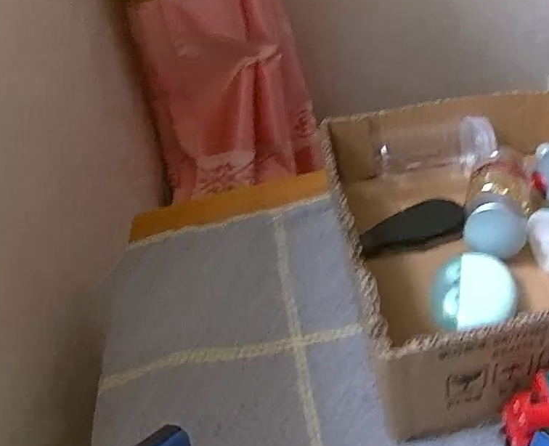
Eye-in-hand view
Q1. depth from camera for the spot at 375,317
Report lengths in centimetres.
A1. 23.0 centimetres, roughly.

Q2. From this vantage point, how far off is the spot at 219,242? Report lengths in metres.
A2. 0.423 metres from the camera.

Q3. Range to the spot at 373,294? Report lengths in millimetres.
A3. Its depth is about 242 millimetres.

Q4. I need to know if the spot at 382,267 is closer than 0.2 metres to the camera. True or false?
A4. false

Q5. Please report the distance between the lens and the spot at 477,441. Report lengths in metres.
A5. Depth: 0.245 metres.

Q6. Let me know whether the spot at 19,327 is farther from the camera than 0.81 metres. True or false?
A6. false

